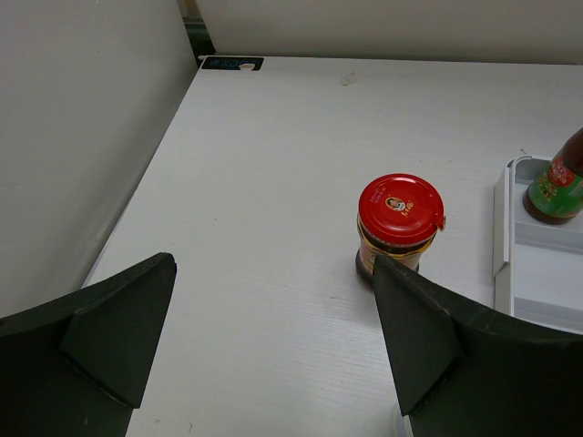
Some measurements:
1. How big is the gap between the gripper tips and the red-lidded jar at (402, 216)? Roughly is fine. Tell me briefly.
Estimated at 0.16m.
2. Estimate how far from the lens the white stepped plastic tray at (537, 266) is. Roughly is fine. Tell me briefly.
0.37m or so.
